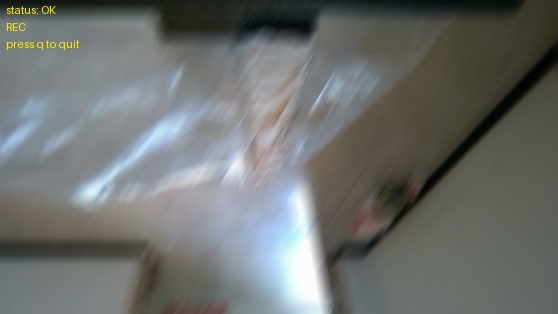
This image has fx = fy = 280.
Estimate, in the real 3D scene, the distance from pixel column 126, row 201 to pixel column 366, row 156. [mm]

I get 1071mm.

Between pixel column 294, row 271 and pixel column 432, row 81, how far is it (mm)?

Estimated: 1616mm.

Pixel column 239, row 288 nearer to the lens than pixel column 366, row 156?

No.

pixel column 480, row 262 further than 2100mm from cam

No.

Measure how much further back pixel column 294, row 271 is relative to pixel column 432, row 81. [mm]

It's 1135mm deeper.

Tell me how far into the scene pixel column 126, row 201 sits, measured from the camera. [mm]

It's roughly 1257mm from the lens.

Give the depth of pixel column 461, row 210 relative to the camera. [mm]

Roughly 1169mm from the viewpoint.

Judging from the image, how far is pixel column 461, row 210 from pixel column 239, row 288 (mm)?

Roughly 1740mm.

